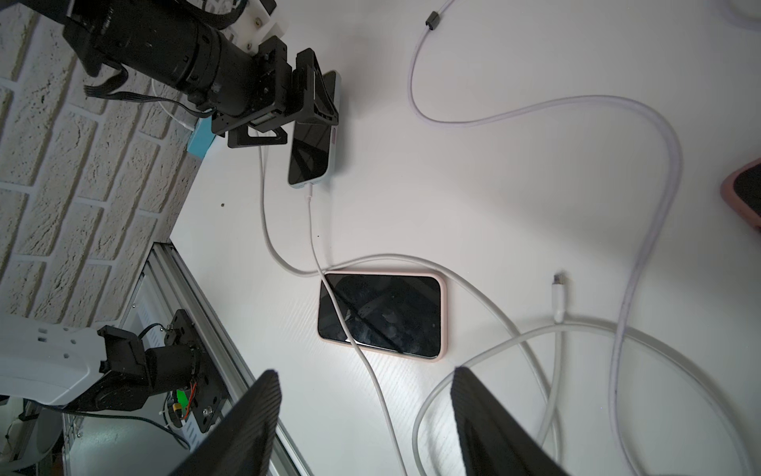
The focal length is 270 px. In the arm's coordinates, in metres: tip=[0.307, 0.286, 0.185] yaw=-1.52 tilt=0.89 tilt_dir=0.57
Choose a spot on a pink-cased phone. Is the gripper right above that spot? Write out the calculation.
Pink-cased phone: pixel (339, 271)
Where the gripper would land: (472, 343)
Error right in the picture: about -0.146 m
Error up in the picture: about 0.068 m
Picture right, in the arm's axes = (cos(yaw), sin(yaw)) = (cos(-1.52), sin(-1.52)) = (0.051, -0.999)
Picture up, in the arm's axes = (-sin(yaw), cos(yaw)) = (0.999, 0.051)
Move = error right * picture right + error up * picture up = -0.146 * (0.051, -0.999) + 0.068 * (0.999, 0.051) = (0.060, 0.149) m
New position = tip + move = (0.307, 0.286) + (0.060, 0.149) = (0.367, 0.435) m
Distance to move = sqrt(0.060^2 + 0.149^2) = 0.161 m
Lined up (within 0.02 m)? 0.161 >= 0.02, so no
